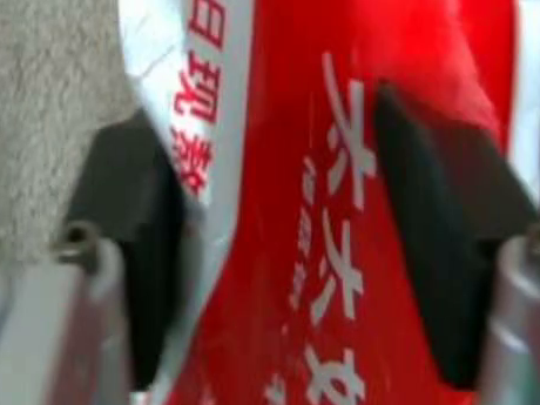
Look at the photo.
Prompt: which of point [348, 163] and point [46, 133] does the camera see from farther away
Answer in a sentence.
Response: That would be point [46, 133].

Prompt: what is distance of the crumpled packet @ [366, 103] to the camera
Answer in a sentence.
Response: It's roughly 122 mm from the lens.

Prompt: What's the range from the camera to point [538, 168]? Answer in a sentence.
Response: It's about 117 mm away.

Prompt: Which of point [328, 112] and point [45, 153] is at the front, depth-wise? Tell me briefly.
Response: Going with point [328, 112].

Prompt: I'd like the distance from the camera to point [336, 86]. Tell me briefly.
Response: Around 120 mm.

Prompt: Distance of point [447, 45] from the lens? Answer in a sentence.
Response: It's about 117 mm away.

